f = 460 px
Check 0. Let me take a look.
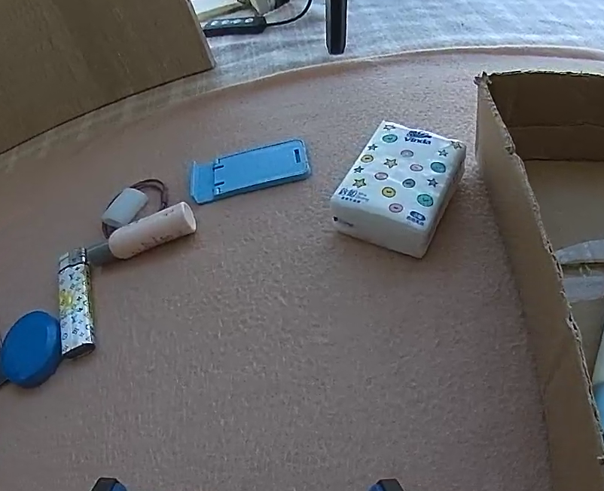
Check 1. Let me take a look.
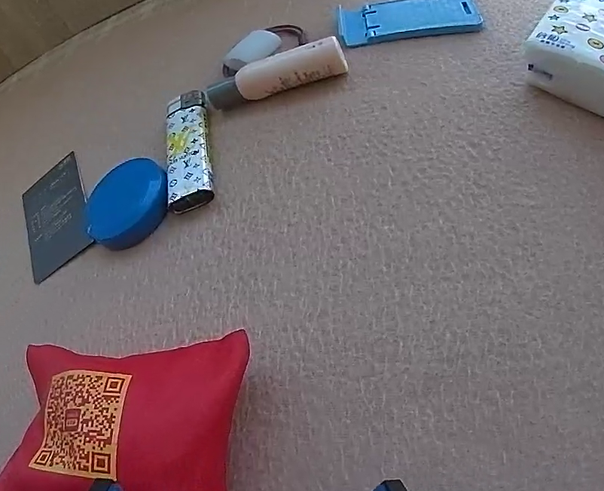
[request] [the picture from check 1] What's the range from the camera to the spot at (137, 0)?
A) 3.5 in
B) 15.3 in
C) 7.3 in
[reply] B
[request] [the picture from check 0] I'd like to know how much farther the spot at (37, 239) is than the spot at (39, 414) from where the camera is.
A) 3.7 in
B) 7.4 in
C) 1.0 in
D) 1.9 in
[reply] A
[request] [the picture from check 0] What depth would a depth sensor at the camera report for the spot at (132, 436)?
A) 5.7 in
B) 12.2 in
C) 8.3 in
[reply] C
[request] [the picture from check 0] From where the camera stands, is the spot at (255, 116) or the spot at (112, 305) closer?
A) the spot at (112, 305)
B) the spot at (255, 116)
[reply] A
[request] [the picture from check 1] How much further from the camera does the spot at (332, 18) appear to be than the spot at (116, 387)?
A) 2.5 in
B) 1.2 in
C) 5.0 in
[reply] C
